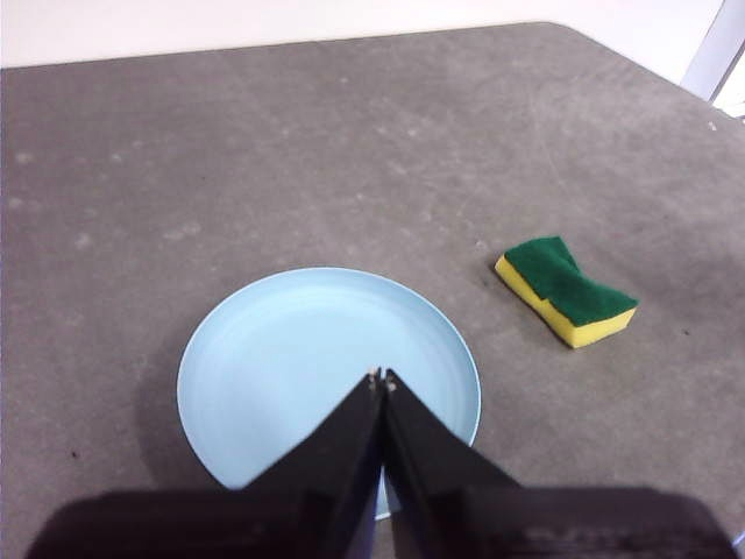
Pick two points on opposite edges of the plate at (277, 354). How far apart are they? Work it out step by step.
True size ≈ 20.8 cm
Edges: (177, 396), (463, 341)
Apparent size = √((463 - 177)² + (396 - 341)²) = 291 px
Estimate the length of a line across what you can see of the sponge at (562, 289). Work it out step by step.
True size ≈ 11.3 cm
Edges: (512, 248), (614, 332)
Apparent size = √((614 - 512)² + (332 - 248)²) = 132 px
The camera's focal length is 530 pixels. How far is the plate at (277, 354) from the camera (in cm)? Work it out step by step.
Depth = focal length × true size / apparent size = 530 × 20.8 / 291 = 37.9 cm
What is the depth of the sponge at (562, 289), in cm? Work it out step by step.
Depth = focal length × true size / apparent size = 530 × 11.3 / 132 = 45.4 cm
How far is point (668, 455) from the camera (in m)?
0.389
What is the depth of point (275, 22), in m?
0.779
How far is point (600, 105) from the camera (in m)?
0.828
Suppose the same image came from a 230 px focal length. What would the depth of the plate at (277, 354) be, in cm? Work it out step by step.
Depth = focal length × true size / apparent size = 230 × 20.8 / 291 = 16.4 cm
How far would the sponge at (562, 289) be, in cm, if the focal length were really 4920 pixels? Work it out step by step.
Depth = focal length × true size / apparent size = 4920 × 11.3 / 132 = 421.2 cm
